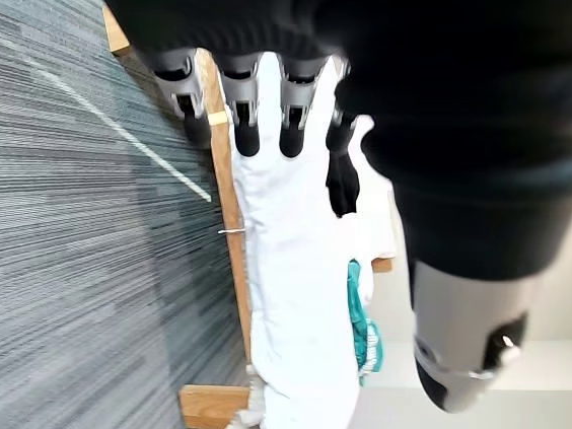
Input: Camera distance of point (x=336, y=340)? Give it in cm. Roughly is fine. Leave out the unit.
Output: 82
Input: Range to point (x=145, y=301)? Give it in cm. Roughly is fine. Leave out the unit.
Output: 87
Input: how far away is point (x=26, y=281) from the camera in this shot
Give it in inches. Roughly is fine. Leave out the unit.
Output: 25
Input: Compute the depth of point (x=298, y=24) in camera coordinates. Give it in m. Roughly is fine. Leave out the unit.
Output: 0.07
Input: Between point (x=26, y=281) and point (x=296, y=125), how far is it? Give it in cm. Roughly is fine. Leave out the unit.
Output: 70
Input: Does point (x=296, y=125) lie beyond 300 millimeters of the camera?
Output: no
